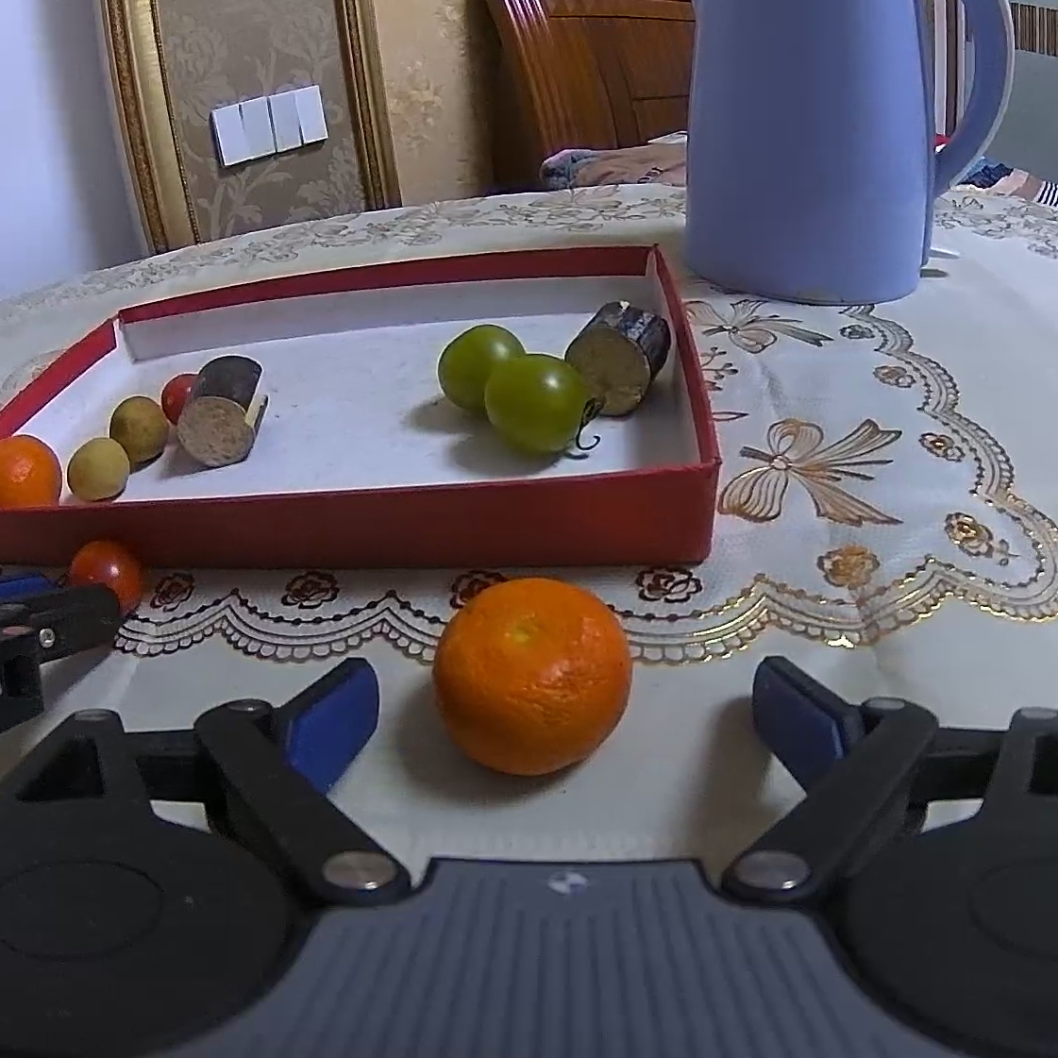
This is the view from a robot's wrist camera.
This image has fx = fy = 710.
Which side of the photo, top or bottom, should a crop start from so that the tall blue kettle disappears before the loose orange at pixel (534, 674)?
[A] top
[B] bottom
A
If an object sitting exactly at the photo's centre swapped places with the tall blue kettle, which way would the tall blue kettle move, left or right?
[A] left
[B] right
A
In which direction, rightward or leftward from the camera, would a sideways sweep of the tall blue kettle bring it into contact with the loose orange at pixel (534, 674)?
[A] leftward
[B] rightward
A
Cropping in from just one edge, from which edge, top or bottom, would the tall blue kettle survive longer than the loose orange at pixel (534, 674)?
[A] bottom
[B] top
A
